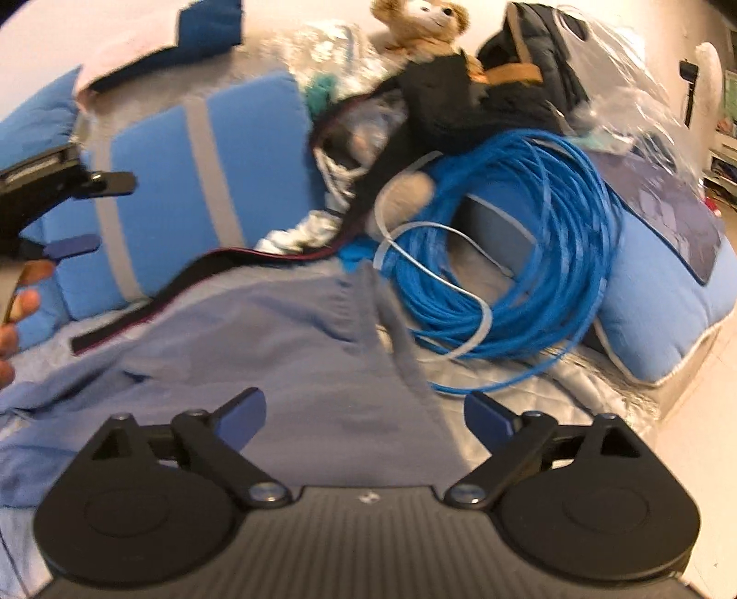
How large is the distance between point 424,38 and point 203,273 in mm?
748

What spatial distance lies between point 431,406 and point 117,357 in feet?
1.387

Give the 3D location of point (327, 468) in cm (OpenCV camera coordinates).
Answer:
(-3.0, 12.3, 24.6)

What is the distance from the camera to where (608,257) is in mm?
270

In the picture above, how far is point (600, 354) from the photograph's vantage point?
0.296 meters

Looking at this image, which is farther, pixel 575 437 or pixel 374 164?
pixel 374 164

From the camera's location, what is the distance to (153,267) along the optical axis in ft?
1.762

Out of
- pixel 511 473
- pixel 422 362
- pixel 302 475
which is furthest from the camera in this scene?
pixel 422 362

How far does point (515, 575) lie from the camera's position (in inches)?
1.38

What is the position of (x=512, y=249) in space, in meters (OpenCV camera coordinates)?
(0.192, -0.079, 0.414)

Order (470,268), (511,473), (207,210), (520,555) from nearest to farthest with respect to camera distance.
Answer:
1. (520,555)
2. (511,473)
3. (470,268)
4. (207,210)

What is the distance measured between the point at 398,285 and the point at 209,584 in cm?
43.6

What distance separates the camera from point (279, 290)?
45.6 cm

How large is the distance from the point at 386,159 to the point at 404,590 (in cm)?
52.9

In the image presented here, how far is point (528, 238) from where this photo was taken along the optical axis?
359 millimetres

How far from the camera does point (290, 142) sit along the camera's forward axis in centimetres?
54.8

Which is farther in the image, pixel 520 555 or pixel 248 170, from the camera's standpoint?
pixel 248 170

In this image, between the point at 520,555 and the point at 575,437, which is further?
the point at 575,437

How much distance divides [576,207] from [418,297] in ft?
0.727

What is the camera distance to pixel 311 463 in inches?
9.81

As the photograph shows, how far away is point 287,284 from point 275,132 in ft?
0.944

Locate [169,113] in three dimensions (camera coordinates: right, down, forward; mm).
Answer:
(-375, -375, 492)

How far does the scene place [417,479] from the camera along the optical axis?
0.779ft
